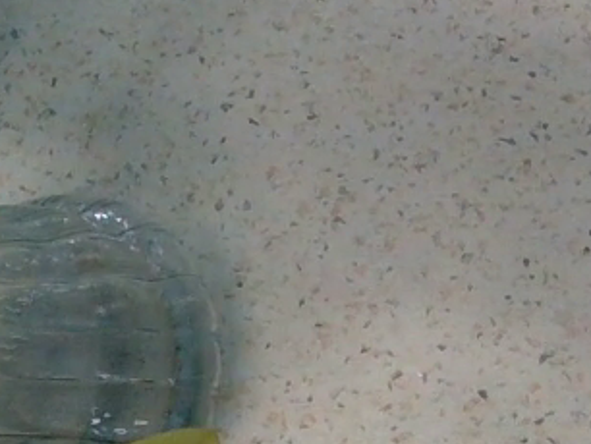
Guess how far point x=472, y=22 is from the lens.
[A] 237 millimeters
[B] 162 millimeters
A
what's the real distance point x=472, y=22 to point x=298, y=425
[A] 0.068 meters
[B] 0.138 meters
B
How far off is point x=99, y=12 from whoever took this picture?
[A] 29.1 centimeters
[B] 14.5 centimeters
A
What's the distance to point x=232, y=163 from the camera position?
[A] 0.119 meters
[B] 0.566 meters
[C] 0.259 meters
C
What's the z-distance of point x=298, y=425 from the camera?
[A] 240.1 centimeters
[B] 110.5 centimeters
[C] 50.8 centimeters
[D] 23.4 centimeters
D
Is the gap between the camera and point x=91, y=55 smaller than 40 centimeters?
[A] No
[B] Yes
B
